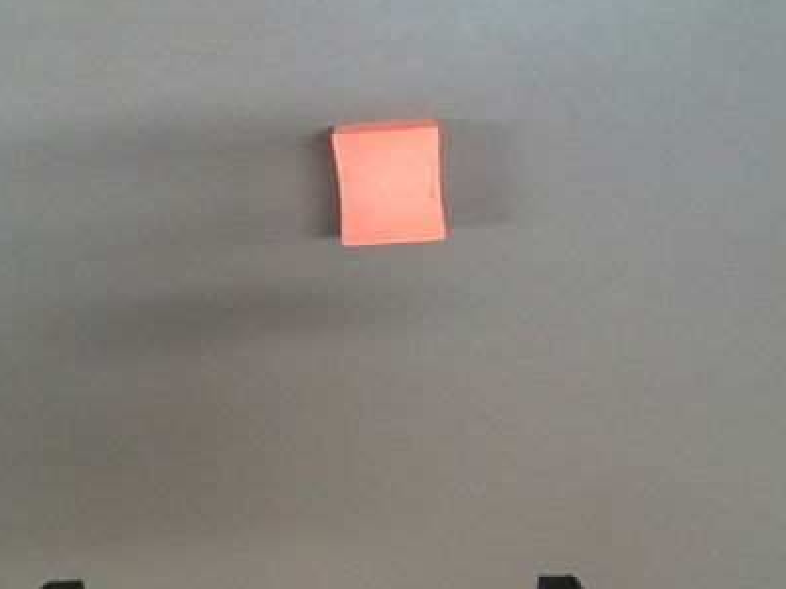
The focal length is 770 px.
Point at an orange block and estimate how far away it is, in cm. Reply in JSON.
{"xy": [388, 159], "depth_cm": 43.1}
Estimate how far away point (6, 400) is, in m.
0.54
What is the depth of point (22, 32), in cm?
45.9
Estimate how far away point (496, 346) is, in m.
0.52
